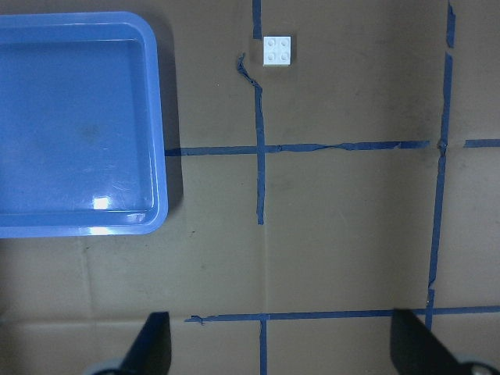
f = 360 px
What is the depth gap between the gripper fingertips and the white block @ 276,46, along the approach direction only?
29.1 cm

